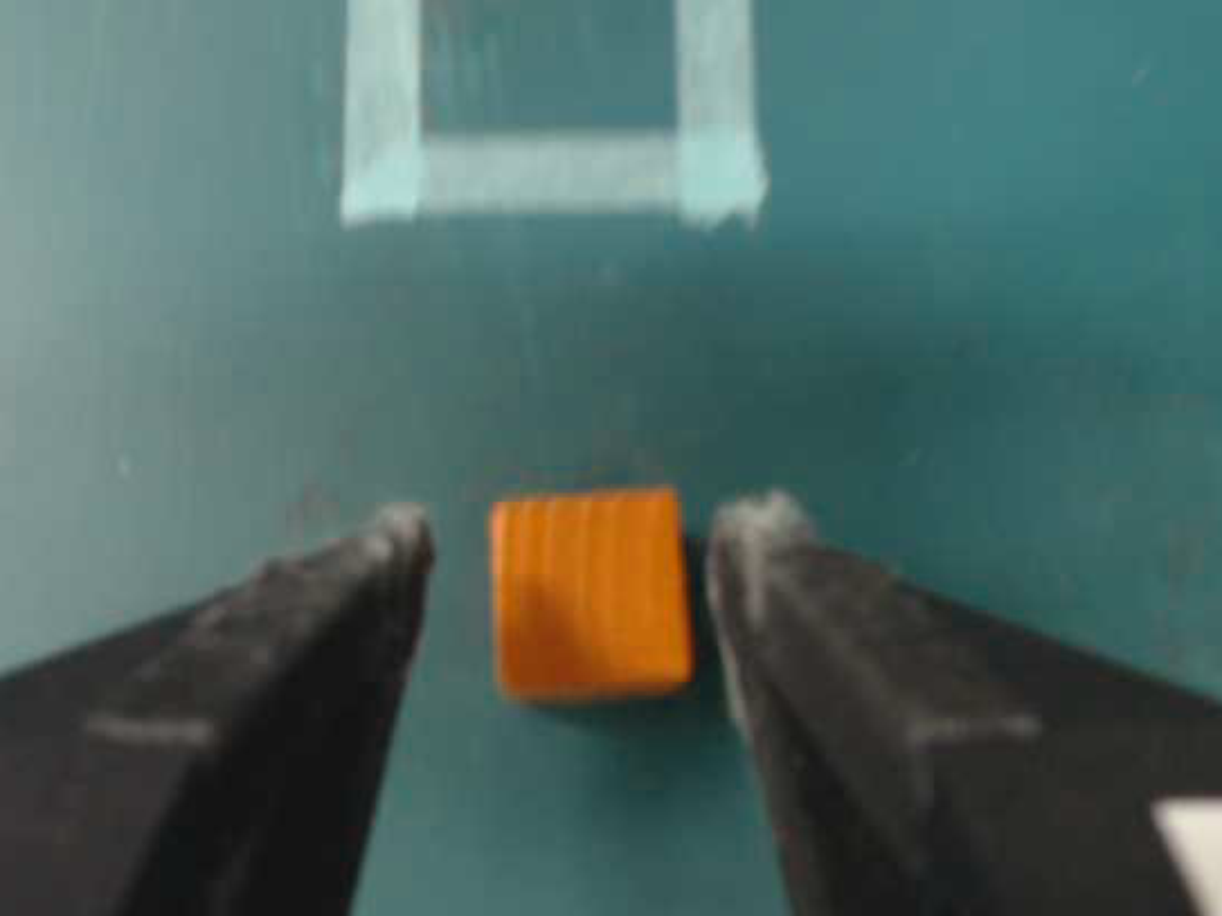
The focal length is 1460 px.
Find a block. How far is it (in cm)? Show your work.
Pixel: (590, 593)
Opposite edges: (582, 493), (598, 700)
Span in pixels = √((598 − 582)² + (700 − 493)²) = 208 px
Actual span ≈ 2.6 cm
Distance from the camera = focal length × actual span / span in pixels = 1460 × 2.6 / 208 = 18.2 cm
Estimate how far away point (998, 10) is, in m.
0.234
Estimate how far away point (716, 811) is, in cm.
20.2
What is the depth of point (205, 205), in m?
0.224
